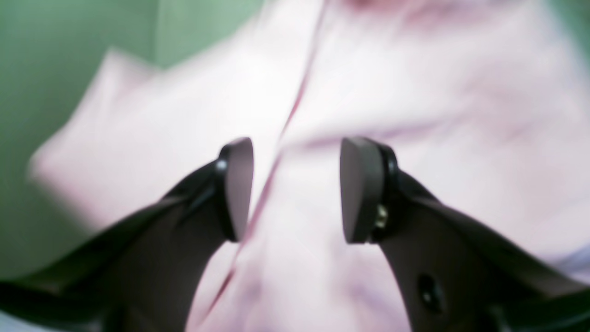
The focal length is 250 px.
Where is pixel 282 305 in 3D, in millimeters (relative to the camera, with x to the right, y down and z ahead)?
(-12, 95, 175)

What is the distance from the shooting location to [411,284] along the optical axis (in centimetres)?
7.7

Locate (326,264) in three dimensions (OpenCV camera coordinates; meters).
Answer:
(0.019, 0.070, 0.183)

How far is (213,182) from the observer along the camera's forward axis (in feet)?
0.280

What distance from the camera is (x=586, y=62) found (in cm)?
24.5

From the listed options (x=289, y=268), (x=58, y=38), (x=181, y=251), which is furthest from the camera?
(x=58, y=38)

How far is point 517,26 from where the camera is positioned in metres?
0.250

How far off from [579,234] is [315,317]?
22.3 centimetres

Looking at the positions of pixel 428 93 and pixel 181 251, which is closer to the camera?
pixel 181 251

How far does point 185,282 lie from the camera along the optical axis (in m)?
0.076

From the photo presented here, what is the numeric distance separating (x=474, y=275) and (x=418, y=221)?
2.1 cm

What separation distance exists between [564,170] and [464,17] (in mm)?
171

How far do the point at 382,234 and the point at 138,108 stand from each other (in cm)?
21.8

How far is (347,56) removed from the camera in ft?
0.766

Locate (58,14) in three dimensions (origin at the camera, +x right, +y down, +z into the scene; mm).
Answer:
(-226, -144, 229)

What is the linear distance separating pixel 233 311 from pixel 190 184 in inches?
5.09

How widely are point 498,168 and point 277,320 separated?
0.217 m

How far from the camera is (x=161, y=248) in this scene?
63 millimetres

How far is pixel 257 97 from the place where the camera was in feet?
0.712

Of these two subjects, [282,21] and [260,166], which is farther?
[282,21]

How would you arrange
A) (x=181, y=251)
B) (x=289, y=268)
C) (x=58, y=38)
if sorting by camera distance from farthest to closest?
(x=58, y=38) > (x=289, y=268) > (x=181, y=251)

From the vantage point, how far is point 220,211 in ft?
0.289

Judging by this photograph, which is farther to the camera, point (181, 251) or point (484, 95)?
point (484, 95)
